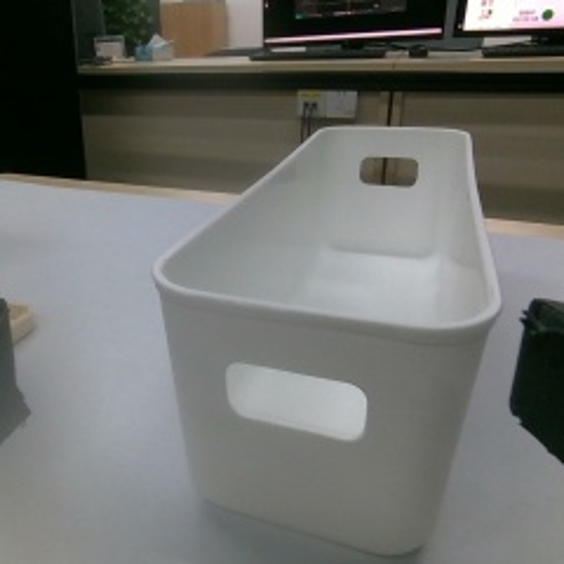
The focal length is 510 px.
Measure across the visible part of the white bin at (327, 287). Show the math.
Real size ≈ 9.2 cm
Edges: (175, 375), (494, 316)
Size in the image = √((494 - 175)² + (375 - 316)²) = 324 px
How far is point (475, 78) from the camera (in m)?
1.020
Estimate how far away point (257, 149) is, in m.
1.624
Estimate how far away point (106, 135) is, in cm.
182.8
